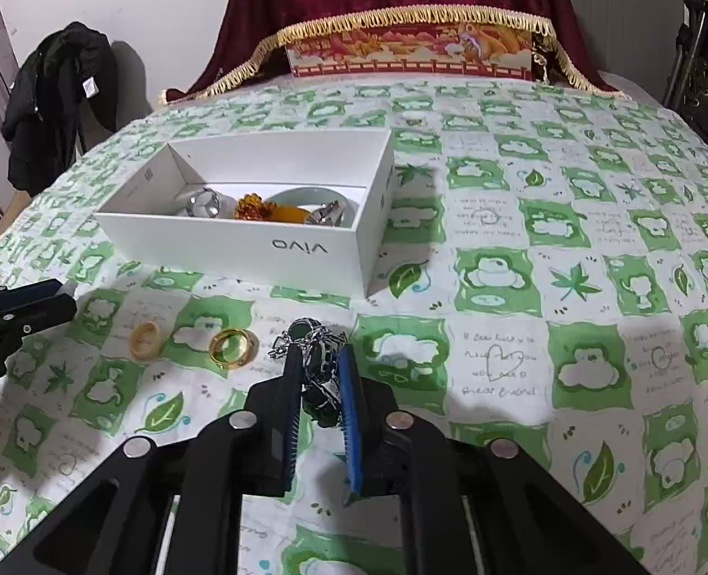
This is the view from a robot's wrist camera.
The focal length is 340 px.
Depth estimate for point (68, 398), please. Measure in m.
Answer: Approximately 0.135 m.
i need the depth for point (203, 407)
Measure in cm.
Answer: 13.4 cm, roughly.
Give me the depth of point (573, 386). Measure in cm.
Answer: 12.0 cm from the camera.
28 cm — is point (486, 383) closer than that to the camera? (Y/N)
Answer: Y
